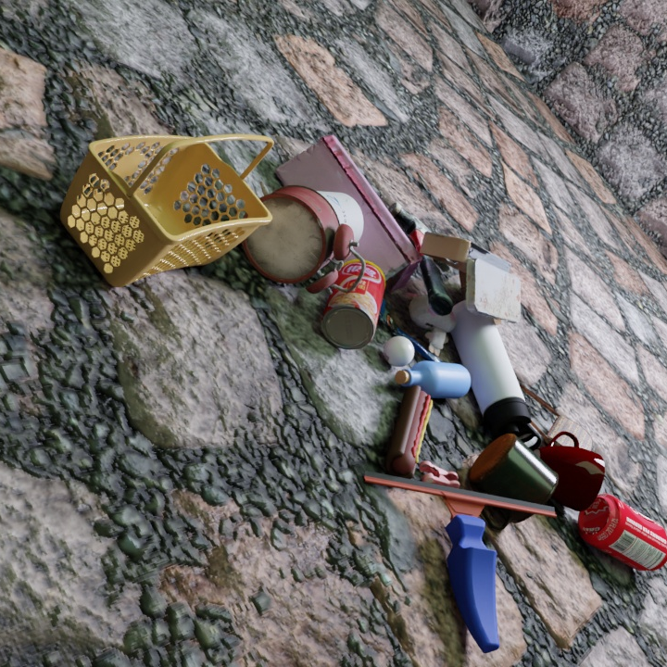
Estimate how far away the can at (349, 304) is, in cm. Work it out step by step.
Opposite edges: (368, 261), (341, 348)
Real size across the line of sight ≈ 11.5 cm
Size in the image = √((368 - 341)² + (348 - 261)²) = 91 px
Focal length ≈ 850 px
Depth = focal length × real size / size in the image = 850 × 11.5 / 91 = 107.4 cm
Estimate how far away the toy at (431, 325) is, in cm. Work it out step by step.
Opposite edges: (409, 302), (450, 331)
Real size across the line of sight ≈ 7.3 cm
Size in the image = √((450 - 409)² + (331 - 302)²) = 50 px
Depth = focal length × real size / size in the image = 850 × 7.3 / 50 = 124.1 cm
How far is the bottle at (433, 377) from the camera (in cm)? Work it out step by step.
Opposite edges: (395, 376), (470, 384)
Real size across the line of sight ≈ 10.0 cm
Size in the image = √((470 - 395)² + (384 - 376)²) = 75 px
Depth = focal length × real size / size in the image = 850 × 10.0 / 75 = 113.3 cm
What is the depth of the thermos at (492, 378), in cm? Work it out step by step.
Opposite edges: (464, 300), (511, 432)
Real size across the line of sight ≈ 20.6 cm
Size in the image = √((511 - 464)² + (432 - 300)²) = 140 px
Depth = focal length × real size / size in the image = 850 × 20.6 / 140 = 125.1 cm
